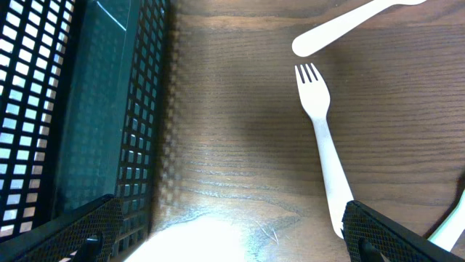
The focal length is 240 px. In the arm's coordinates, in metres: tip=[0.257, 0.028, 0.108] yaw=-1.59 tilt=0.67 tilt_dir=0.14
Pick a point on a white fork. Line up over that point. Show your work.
White fork: pixel (314, 92)
Spot straight below the gripper: (247, 199)
Offset right in the image ~ 0.062 m
Offset up in the image ~ 0.095 m
Image right, in the arm's axes = (cos(yaw), sin(yaw)) = (cos(-1.59), sin(-1.59)) = (-0.019, -1.000)
Image up, in the arm's axes = (-sin(yaw), cos(yaw)) = (1.000, -0.019)
Move = offset right * image right + offset up * image up = 0.062 * (-0.019, -1.000) + 0.095 * (1.000, -0.019) = (0.094, -0.064) m
Target = tip + move = (0.257, 0.028) + (0.094, -0.064) = (0.351, -0.036) m
Length of the move = sqrt(0.094**2 + (-0.064)**2) = 0.114 m
Lined up to begin with (within 0.02 m)? 0.114 >= 0.02, so no
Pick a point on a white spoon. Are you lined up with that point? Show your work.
White spoon: pixel (320, 36)
Spot straight below the gripper: (247, 199)
Offset right in the image ~ 0.074 m
Offset up in the image ~ 0.154 m
Image right, in the arm's axes = (cos(yaw), sin(yaw)) = (cos(-1.59), sin(-1.59)) = (-0.019, -1.000)
Image up, in the arm's axes = (-sin(yaw), cos(yaw)) = (1.000, -0.019)
Move = offset right * image right + offset up * image up = 0.074 * (-0.019, -1.000) + 0.154 * (1.000, -0.019) = (0.153, -0.077) m
Target = tip + move = (0.257, 0.028) + (0.153, -0.077) = (0.410, -0.049) m
Length of the move = sqrt(0.153**2 + (-0.077)**2) = 0.171 m
Lined up (within 0.02 m)? 0.171 >= 0.02, so no
